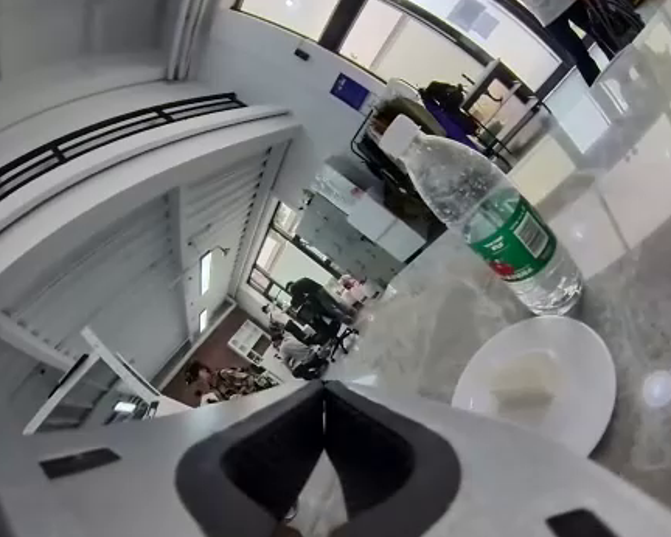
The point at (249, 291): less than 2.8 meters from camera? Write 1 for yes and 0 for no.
0
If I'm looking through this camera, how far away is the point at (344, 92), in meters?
about 2.58 meters
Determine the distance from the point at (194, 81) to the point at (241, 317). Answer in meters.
about 4.92 meters
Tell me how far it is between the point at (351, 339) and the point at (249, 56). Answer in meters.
about 4.85 meters
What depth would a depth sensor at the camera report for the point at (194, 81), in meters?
about 2.99 meters
